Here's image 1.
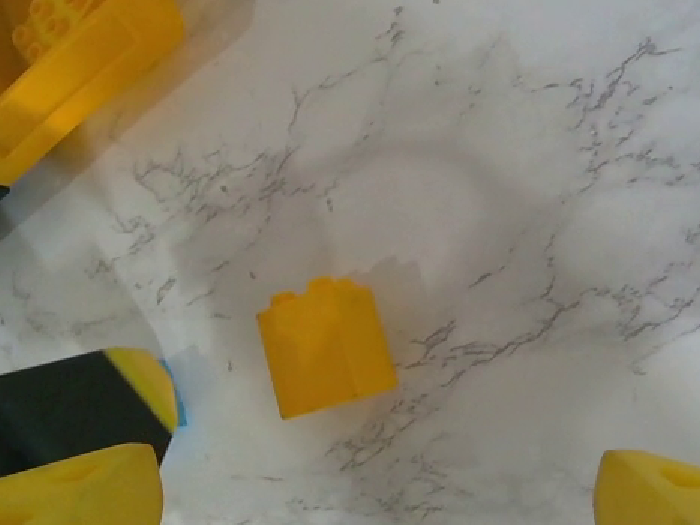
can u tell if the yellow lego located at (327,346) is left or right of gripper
left
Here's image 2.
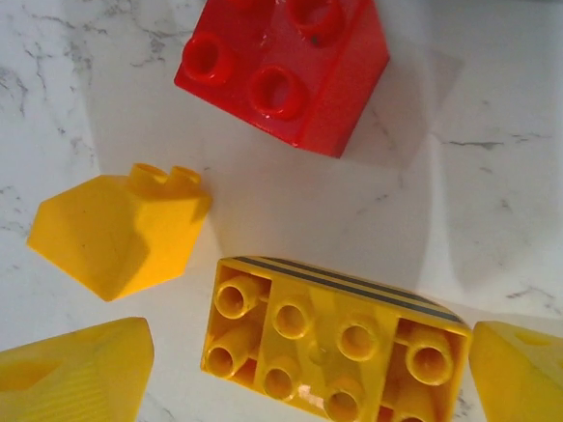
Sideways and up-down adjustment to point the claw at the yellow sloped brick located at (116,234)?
left by 4.8 centimeters, then up by 2.4 centimeters
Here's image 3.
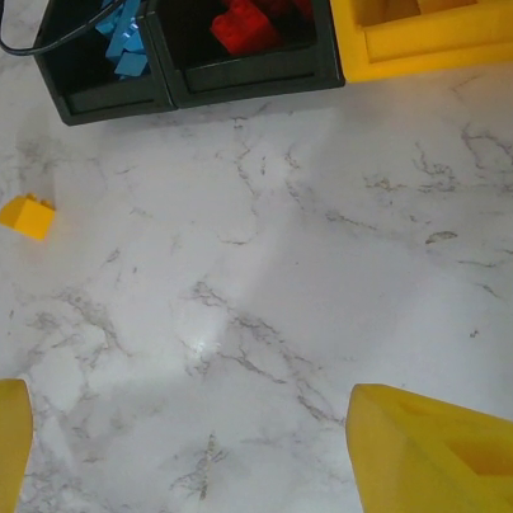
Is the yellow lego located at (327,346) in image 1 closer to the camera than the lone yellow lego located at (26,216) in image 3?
yes
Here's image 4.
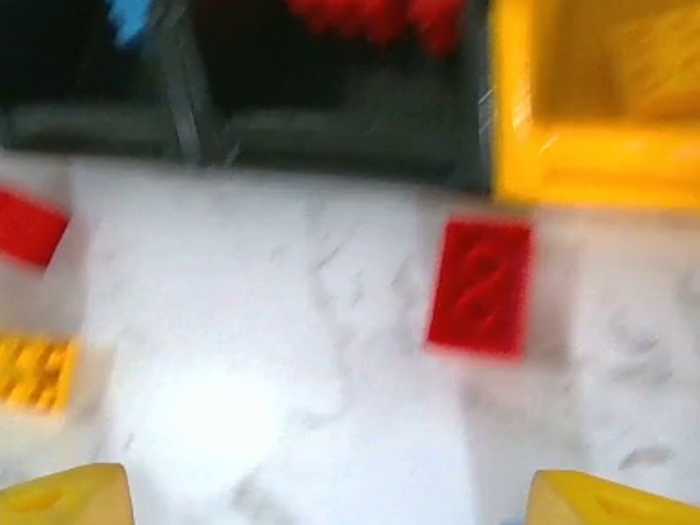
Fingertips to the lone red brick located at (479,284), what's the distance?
~16.7 centimeters
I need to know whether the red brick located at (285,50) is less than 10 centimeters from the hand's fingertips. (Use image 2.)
yes
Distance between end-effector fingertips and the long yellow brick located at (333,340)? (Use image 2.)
~0.7 centimeters
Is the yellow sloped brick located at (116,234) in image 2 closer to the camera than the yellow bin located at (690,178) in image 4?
yes
